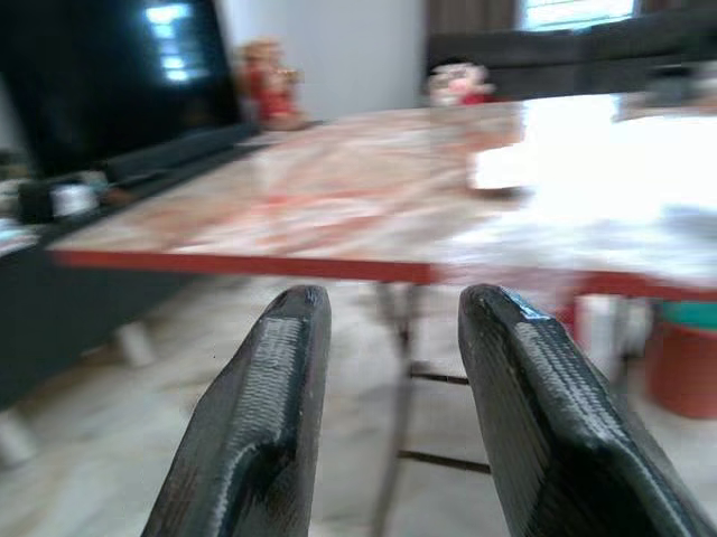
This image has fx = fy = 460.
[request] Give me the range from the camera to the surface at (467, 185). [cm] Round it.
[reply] 49 cm
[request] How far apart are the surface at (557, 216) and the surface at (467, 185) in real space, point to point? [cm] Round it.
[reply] 14 cm
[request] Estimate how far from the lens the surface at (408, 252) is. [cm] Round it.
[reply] 35 cm
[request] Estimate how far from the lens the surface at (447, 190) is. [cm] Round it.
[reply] 47 cm
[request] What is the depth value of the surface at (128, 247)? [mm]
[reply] 439 mm
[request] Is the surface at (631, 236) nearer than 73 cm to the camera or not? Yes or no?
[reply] yes
